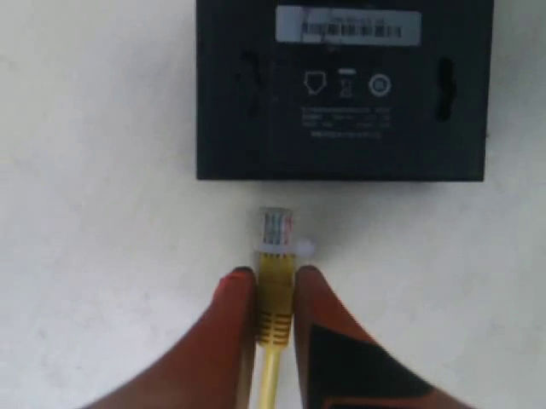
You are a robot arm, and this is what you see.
Is the point at <112, 250> or the white label the nearer one?
=> white label
